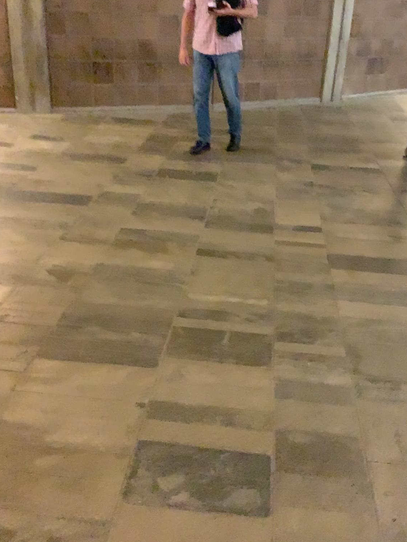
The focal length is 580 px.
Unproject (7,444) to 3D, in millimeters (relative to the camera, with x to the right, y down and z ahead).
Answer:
(-639, 563, 1925)

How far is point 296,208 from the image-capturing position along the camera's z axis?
3.98 m

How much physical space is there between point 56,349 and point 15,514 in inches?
31.9

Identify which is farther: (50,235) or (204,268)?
(50,235)

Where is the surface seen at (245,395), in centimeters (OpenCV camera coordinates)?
(16, 47, 219)

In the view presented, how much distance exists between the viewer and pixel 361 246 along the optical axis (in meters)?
3.45

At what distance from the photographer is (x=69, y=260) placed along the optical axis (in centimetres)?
316

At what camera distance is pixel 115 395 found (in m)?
2.16

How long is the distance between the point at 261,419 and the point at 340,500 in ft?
1.33

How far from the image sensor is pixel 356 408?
214cm

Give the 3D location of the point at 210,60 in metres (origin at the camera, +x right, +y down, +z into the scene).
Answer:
(0.06, -1.82, 4.88)

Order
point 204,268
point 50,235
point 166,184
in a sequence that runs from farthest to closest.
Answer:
1. point 166,184
2. point 50,235
3. point 204,268

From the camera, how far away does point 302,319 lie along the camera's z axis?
2686 millimetres

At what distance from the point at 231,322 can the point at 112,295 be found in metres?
0.61

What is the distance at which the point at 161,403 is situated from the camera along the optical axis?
7.01 feet

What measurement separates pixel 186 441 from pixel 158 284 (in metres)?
1.11

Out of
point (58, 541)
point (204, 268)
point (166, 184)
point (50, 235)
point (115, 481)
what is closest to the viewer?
point (58, 541)

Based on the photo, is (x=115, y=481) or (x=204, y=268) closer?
(x=115, y=481)

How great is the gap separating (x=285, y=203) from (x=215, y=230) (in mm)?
729

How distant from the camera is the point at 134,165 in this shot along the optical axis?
4.72 meters

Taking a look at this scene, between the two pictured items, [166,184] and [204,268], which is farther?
[166,184]

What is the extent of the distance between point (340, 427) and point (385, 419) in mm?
180

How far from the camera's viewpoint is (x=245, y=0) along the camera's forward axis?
462cm
